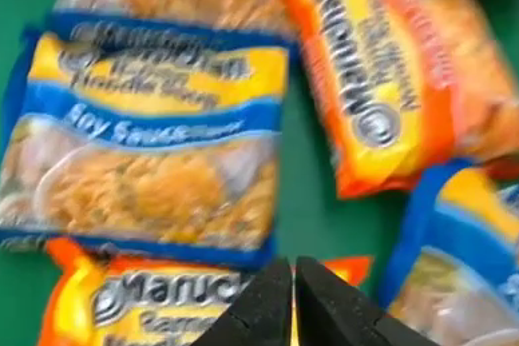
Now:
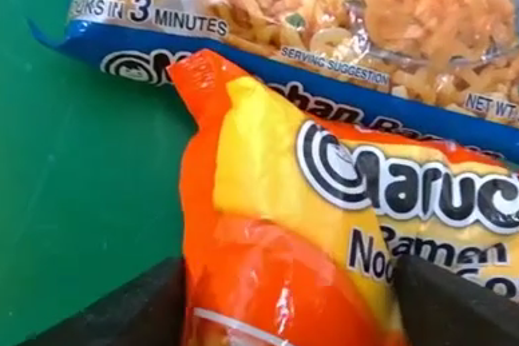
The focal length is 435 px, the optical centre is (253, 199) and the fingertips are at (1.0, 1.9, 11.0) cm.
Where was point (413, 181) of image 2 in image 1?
[168, 285]
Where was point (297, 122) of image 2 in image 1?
[96, 281]
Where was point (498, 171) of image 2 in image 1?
[223, 273]
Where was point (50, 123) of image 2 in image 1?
out of view
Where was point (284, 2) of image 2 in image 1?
[90, 203]
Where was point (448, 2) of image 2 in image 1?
[182, 188]
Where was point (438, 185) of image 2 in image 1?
[186, 284]
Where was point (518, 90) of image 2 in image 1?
[236, 227]
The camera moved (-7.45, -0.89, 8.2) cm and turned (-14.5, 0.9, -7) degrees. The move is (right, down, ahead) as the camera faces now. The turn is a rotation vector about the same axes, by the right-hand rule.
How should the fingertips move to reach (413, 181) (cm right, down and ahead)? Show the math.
In image 1: (168, 285)
Lens distortion: small
Without the rotation = (168, 285) rotated by (14.5, -0.9, 7) degrees = (159, 163)
Parallax in x = 159 - 413 = -254 px
Pixels from centre = 159 - 253 = -94 px
Depth = (focal length * move right - pixels from centre * move ahead) / parallax = (435 * (-7.45) - (-94) * 8.2) / (-254) = (-3240.75 - (-770.8)) / (-254) = -2469.95 / (-254) = 9.7 cm
Right of the camera = (x - centre x) * depth / focal length = (413 - 253) * 9.7 / 435 = 3.6 cm
Down from the camera = (y - centre y) * depth / focal length = (181 - 199) * 9.7 / 435 = -0.4 cm
Offset = (right, down, depth) - fingertips = (3.6, -0.4, 9.7) - (1.0, 1.9, 11.0) = (2.6, -2.3, -1.3) cm
If I closed now, would that point be between the fingertips? no
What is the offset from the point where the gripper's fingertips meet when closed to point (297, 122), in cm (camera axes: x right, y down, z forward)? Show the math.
In image 1: (96, 281)
Lens distortion: small
Without the rotation = (96, 281) rotated by (14.5, -0.9, 7) degrees = (88, 150)
Parallax in x = 88 - 297 = -209 px
Pixels from centre = 88 - 253 = -165 px
Depth = (focal length * move right - pixels from centre * move ahead) / parallax = (435 * (-7.45) - (-165) * 8.2) / (-209) = (-3240.75 - (-1353)) / (-209) = -1887.75 / (-209) = 9.0 cm
Right of the camera = (x - centre x) * depth / focal length = (297 - 253) * 9.0 / 435 = 0.9 cm
Down from the camera = (y - centre y) * depth / focal length = (122 - 199) * 9.0 / 435 = -1.6 cm
Offset = (right, down, depth) - fingertips = (0.9, -1.6, 9.0) - (1.0, 1.9, 11.0) = (-0.1, -3.5, -2.0) cm
If I closed now, would that point be between the fingertips? no
